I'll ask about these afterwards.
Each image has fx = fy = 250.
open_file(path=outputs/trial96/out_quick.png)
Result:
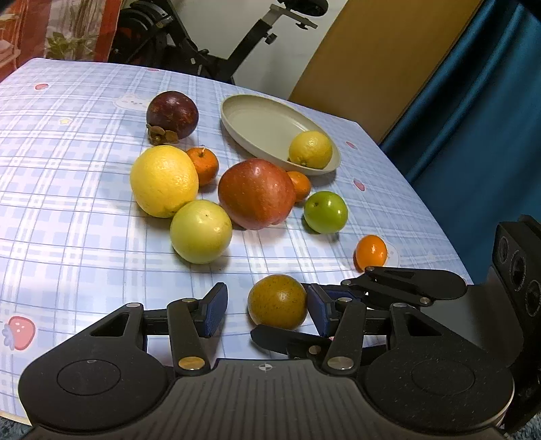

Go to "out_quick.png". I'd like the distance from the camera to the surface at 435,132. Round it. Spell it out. Fifty-seven centimetres.
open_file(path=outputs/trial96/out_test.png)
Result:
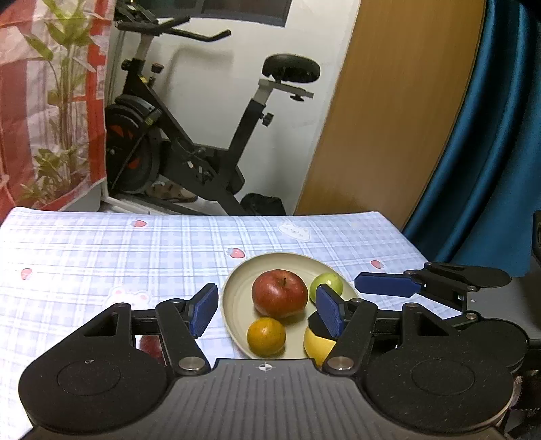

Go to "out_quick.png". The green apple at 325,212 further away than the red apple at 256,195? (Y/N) Y.
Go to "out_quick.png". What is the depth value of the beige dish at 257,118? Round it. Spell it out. Thirty-seven centimetres.
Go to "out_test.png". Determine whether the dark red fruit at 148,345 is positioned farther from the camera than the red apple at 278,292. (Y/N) N.
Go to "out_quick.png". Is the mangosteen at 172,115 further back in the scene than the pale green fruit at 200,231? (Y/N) Y.
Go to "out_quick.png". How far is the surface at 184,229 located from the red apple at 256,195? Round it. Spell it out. Six centimetres.
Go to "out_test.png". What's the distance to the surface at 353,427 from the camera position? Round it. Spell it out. Four centimetres.
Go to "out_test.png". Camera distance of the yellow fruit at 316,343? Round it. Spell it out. Twenty-five centimetres.
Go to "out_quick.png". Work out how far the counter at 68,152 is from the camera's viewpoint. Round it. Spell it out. Nineteen centimetres.
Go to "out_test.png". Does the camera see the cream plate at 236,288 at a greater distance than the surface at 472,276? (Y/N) Y.
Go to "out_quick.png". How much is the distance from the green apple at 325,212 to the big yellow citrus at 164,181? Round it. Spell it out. Sixteen centimetres.
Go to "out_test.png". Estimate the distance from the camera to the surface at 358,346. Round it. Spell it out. Seven centimetres.
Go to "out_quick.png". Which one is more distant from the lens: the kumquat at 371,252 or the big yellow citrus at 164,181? The kumquat.
